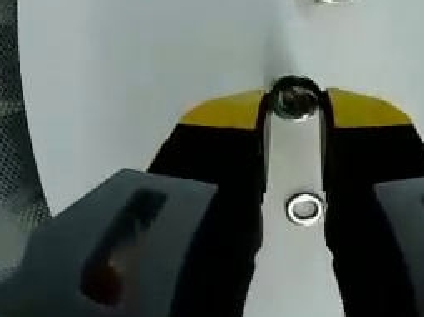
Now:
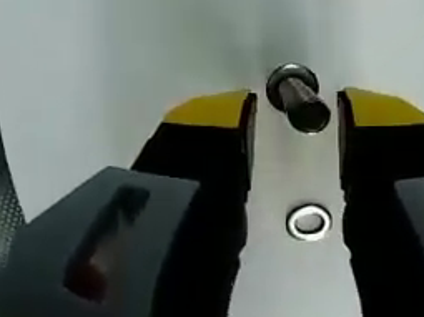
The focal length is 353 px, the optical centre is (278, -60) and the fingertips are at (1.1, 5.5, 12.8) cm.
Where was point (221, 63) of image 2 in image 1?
[226, 76]
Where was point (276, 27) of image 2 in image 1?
[269, 46]
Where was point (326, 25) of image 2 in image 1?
[312, 44]
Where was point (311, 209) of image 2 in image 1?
[307, 197]
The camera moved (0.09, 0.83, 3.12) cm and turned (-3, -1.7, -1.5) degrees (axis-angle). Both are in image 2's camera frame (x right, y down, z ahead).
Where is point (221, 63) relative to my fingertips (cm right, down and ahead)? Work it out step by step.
In image 1: (226, 76)
Lens distortion: too large to triangulate
Depth by eye: about 13.3 cm
Right of the camera: about -2.3 cm
Down from the camera: about 4.9 cm
From the fingertips = (right, down, depth) - fingertips = (-2.3, 4.9, 13.3) - (1.1, 5.5, 12.8) = (-3.4, -0.6, 0.5) cm
Between the fingers? maybe
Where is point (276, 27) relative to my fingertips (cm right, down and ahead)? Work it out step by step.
In image 1: (269, 46)
Lens distortion: small
Without the rotation = (269, 46) rotated by (3, 1.7, 1.5) degrees = (277, 26)
Shift in x = 277 - 276 = 1 px, too small to triangulate
Depth by eye: about 13.8 cm
Right of the camera = (x - centre x) * depth / focal length = (276 - 278) * 13.8 / 353 = -0.1 cm
Down from the camera = (y - centre y) * depth / focal length = (27 - (-60)) * 13.8 / 353 = 3.4 cm
From the fingertips = (right, down, depth) - fingertips = (-0.1, 3.4, 13.8) - (1.1, 5.5, 12.8) = (-1.2, -2.1, 1.0) cm
Between the fingers? no
